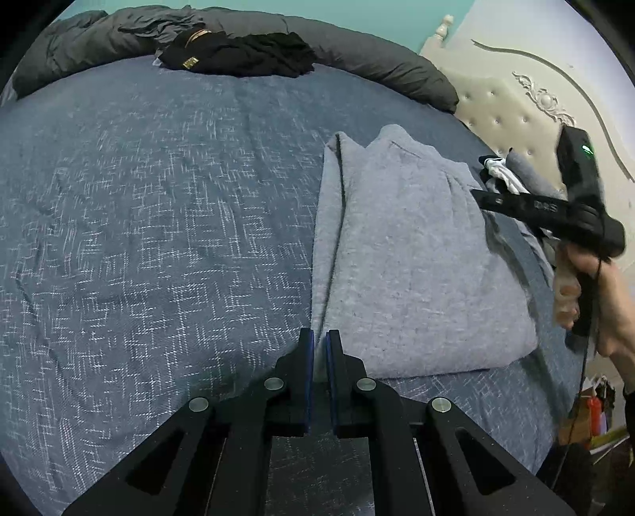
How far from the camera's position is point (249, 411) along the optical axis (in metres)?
0.061

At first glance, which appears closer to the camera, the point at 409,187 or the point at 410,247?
the point at 410,247

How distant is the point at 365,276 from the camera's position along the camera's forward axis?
15.2 centimetres

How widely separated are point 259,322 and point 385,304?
8.0 centimetres

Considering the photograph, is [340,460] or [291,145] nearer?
[340,460]

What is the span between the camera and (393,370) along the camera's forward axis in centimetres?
13.5

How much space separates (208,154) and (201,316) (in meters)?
0.162

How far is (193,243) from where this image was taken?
0.157 m

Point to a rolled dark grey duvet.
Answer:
(377, 60)

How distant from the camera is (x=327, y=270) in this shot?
18.2 centimetres

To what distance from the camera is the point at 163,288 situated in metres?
0.134

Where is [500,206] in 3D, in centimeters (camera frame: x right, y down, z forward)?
(17.6, -6.2, 18.4)

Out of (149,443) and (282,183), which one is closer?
(149,443)

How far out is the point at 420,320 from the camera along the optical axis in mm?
144

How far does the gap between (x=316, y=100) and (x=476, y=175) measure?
44.5 centimetres

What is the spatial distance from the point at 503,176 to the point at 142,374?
0.724 meters

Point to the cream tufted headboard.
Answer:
[516,107]

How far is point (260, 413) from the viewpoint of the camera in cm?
6.1

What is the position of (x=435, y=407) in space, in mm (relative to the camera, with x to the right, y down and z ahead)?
(36, 43, 61)

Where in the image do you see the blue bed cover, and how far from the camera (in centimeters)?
[139, 206], 14.9 centimeters
